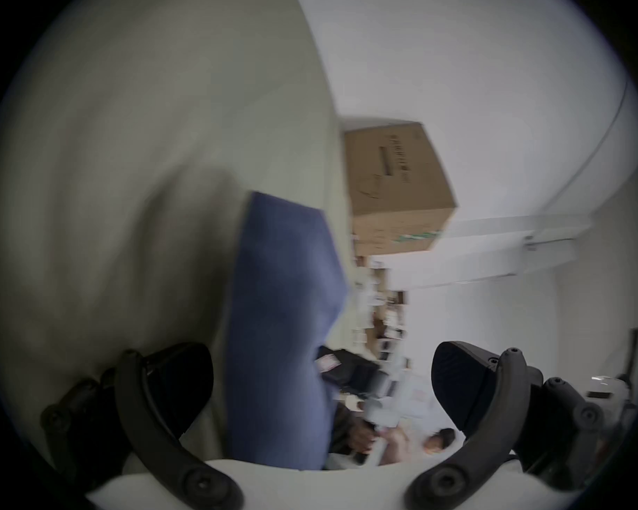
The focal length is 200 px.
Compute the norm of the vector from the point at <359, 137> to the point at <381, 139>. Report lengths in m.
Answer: The distance is about 0.12 m.
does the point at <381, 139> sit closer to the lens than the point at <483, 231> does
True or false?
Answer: True.
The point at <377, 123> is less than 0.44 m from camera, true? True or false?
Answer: False.
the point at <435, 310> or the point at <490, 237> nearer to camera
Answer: The point at <490, 237> is nearer.
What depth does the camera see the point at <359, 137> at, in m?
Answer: I'd say 0.96 m.
